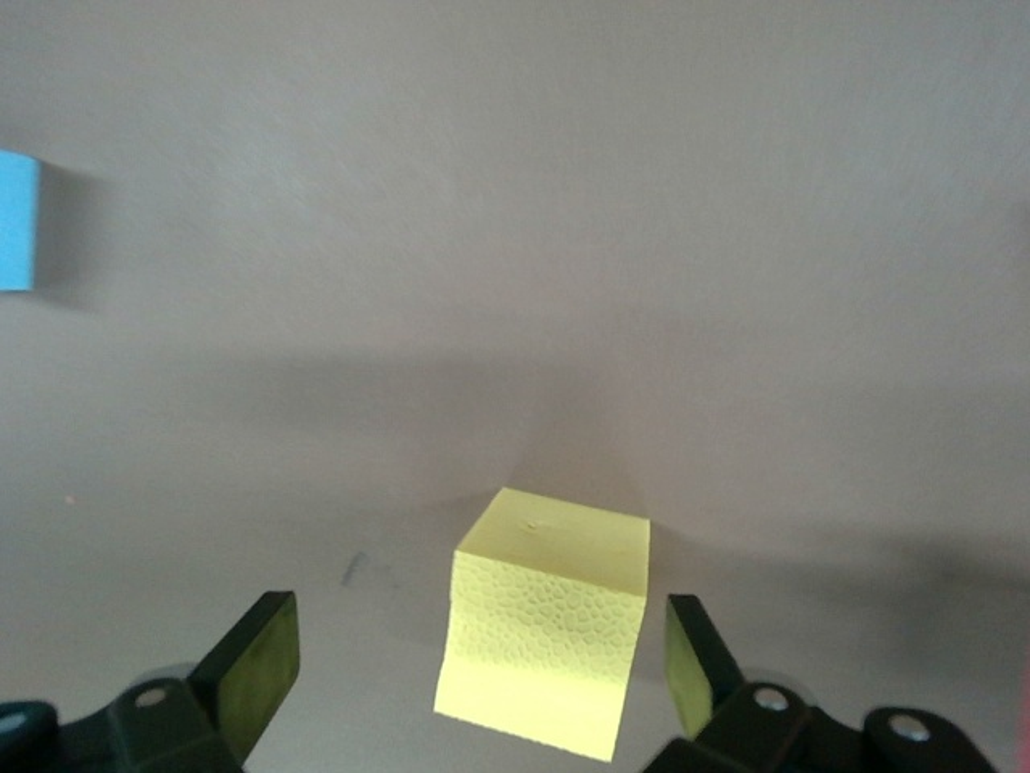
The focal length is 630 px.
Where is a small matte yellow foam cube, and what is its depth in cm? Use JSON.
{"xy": [549, 580], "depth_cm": 18.0}
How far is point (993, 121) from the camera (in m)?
0.191
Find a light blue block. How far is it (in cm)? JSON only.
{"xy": [16, 237], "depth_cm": 27.4}
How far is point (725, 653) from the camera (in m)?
0.121
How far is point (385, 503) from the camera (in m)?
0.263
